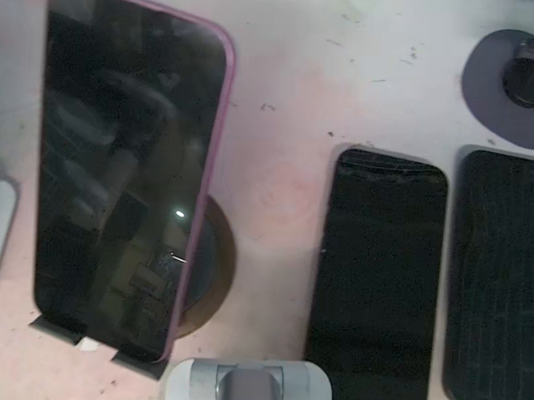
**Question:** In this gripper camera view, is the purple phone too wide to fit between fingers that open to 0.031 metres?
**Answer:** Yep.

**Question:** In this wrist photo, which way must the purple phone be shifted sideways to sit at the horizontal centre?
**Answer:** right

